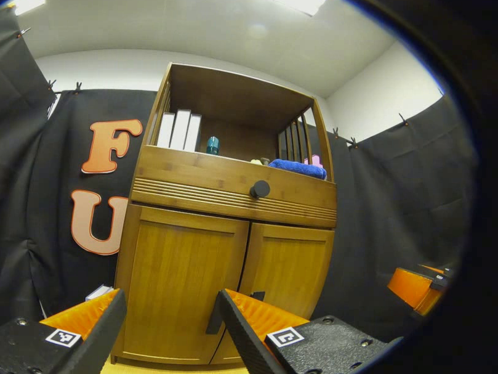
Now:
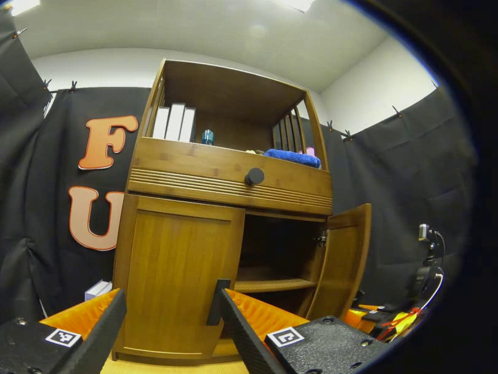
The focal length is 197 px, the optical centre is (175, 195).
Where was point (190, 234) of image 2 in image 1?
[193, 245]
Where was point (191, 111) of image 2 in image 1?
[197, 118]
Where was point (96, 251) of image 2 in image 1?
[98, 255]
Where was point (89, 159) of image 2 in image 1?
[92, 163]
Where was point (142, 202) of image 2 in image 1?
[145, 213]
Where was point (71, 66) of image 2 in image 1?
[75, 67]
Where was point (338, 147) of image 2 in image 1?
[343, 154]
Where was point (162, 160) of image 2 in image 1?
[167, 170]
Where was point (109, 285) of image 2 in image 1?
[110, 290]
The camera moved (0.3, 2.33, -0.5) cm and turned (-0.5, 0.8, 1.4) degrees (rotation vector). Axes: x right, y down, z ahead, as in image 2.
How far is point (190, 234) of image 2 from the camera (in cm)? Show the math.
Same point in image 1: (193, 245)
Lens distortion: too large to triangulate
Estimated depth ≈ 41.0 cm
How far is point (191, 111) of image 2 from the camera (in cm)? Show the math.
Same point in image 1: (197, 118)
Lens distortion: too large to triangulate
Estimated depth ≈ 55.2 cm
